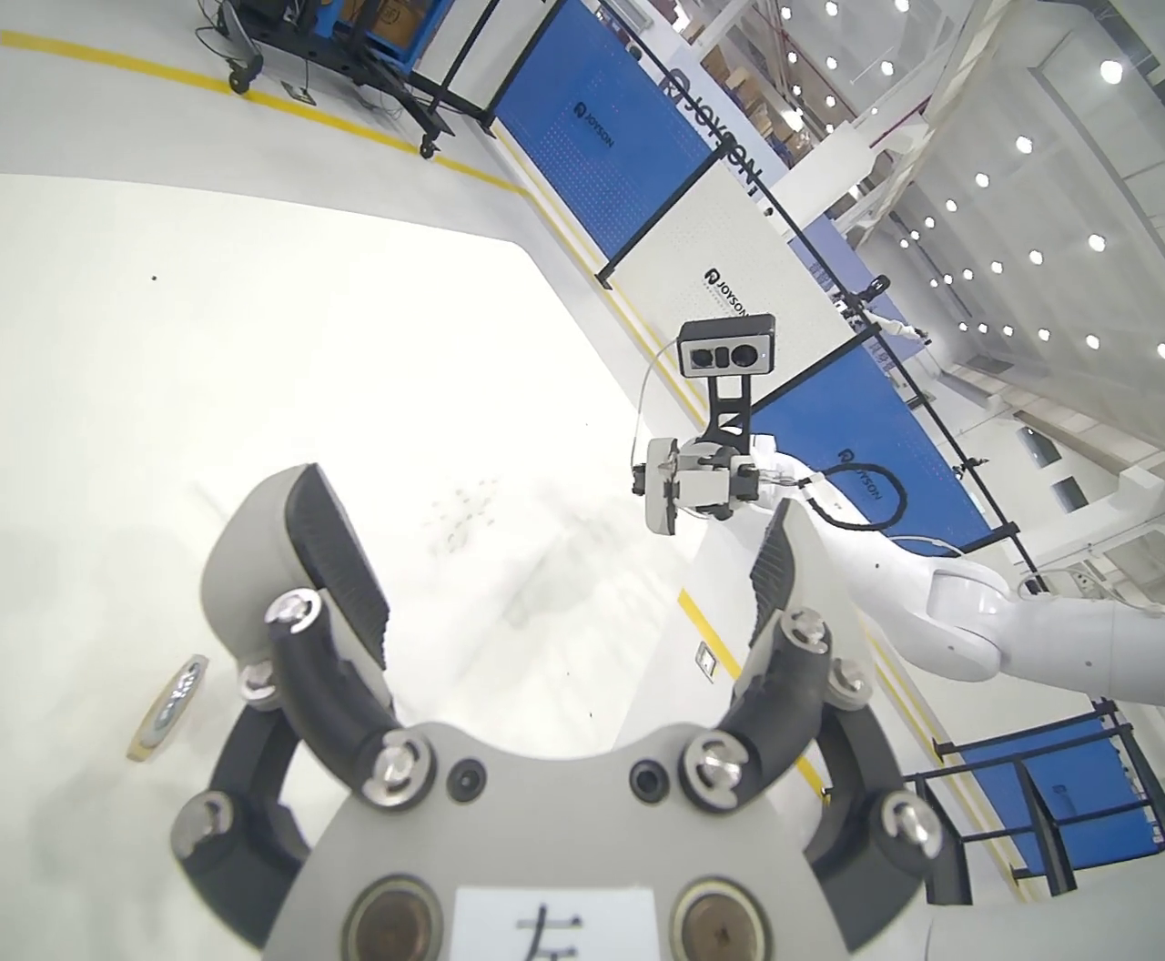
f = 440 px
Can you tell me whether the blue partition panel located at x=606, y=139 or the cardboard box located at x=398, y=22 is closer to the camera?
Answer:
cardboard box
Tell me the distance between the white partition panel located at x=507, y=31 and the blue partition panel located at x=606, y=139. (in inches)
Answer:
34.0
